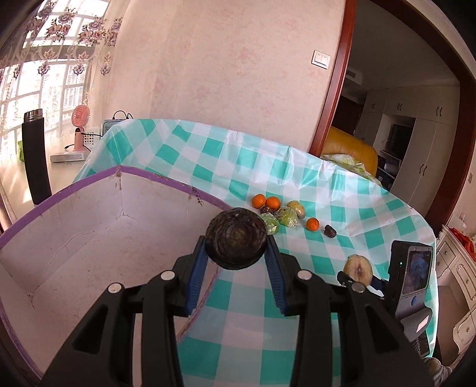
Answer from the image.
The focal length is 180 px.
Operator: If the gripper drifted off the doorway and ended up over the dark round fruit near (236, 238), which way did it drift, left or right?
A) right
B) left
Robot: B
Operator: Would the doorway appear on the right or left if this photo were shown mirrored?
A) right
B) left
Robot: B
